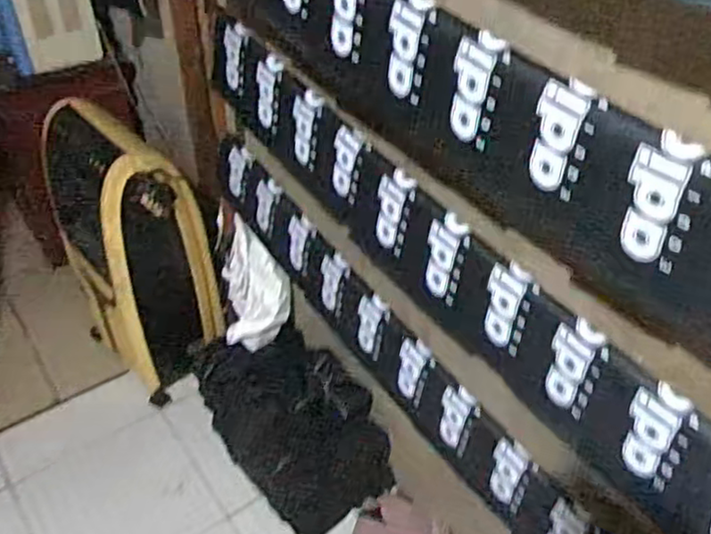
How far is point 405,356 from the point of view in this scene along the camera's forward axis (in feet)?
3.917

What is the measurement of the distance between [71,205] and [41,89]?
0.452 metres

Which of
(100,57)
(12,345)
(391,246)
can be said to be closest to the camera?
(391,246)

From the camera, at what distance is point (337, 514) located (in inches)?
63.65

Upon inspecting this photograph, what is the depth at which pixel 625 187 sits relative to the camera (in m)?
0.675

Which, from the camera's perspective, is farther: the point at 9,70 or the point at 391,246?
the point at 9,70

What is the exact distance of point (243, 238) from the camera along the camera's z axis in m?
1.661

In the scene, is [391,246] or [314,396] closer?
[391,246]

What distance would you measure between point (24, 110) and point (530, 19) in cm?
161.5

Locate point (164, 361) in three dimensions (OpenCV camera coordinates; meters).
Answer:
(-0.484, 0.240, 1.771)

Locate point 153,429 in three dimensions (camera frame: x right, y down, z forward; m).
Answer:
(-0.498, 0.402, 1.729)

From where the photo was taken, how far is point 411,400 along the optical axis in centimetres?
121.0

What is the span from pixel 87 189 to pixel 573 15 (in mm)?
1297

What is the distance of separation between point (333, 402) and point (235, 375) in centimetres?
26.1

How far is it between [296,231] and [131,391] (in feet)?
2.325

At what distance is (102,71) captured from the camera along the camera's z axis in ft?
6.792

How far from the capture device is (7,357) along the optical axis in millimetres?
1818

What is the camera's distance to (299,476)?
1.641 meters

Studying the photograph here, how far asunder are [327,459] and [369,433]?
4.60 inches

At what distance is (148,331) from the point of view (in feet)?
5.664

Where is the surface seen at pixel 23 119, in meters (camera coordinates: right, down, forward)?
(-0.927, -0.413, 1.975)

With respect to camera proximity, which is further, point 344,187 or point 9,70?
point 9,70

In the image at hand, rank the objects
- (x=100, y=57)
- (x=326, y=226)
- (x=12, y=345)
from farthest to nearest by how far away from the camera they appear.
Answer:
(x=100, y=57)
(x=12, y=345)
(x=326, y=226)
